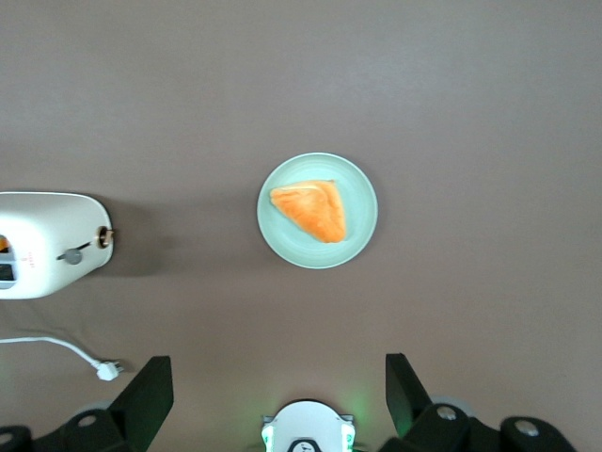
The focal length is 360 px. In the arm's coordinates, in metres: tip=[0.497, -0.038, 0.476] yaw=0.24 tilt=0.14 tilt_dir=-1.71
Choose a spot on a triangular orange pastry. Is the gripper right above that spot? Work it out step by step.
Triangular orange pastry: pixel (310, 202)
Spot straight below the gripper: (314, 188)
Error right in the picture ≈ -0.006 m
Error up in the picture ≈ -0.020 m
Picture right, in the arm's axes = (cos(yaw), sin(yaw)) = (cos(0.24), sin(0.24)) = (0.971, 0.238)
Picture up, in the arm's axes = (-sin(yaw), cos(yaw)) = (-0.238, 0.971)
Move = error right × picture right + error up × picture up = -0.006 × (0.971, 0.238) + (-0.020) × (-0.238, 0.971) = (-0.001, -0.021) m
New position = tip + move = (0.497, -0.038) + (-0.001, -0.021) = (0.496, -0.059) m
Length of the move = √((-0.001)² + (-0.021)²) = 0.021 m
Lined up (within 0.02 m)? 0.021 ≥ 0.02, so no
